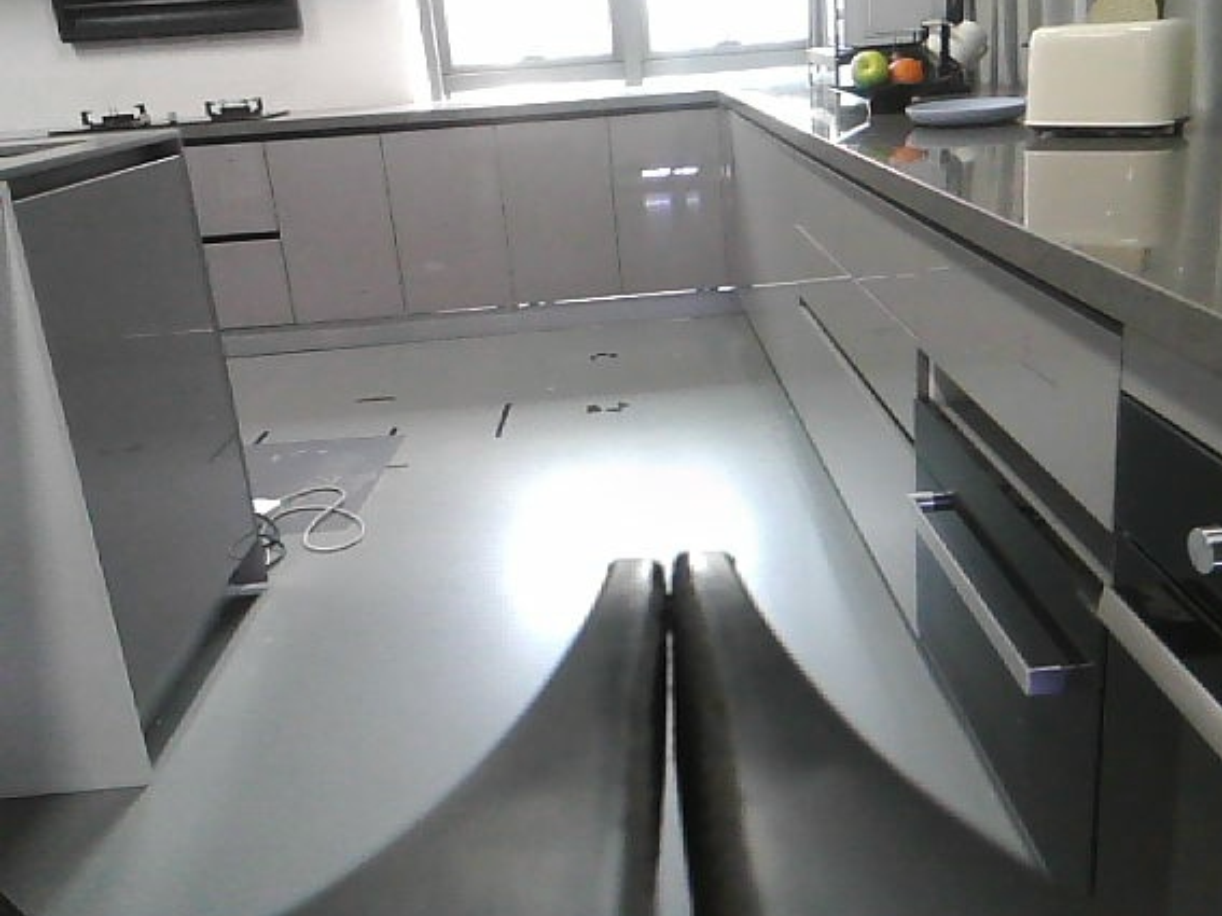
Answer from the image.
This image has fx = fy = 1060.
**Question:** I'm about to grab the cream toaster. How wide is it? Report lengths in cm. Digits only.
**Answer:** 14

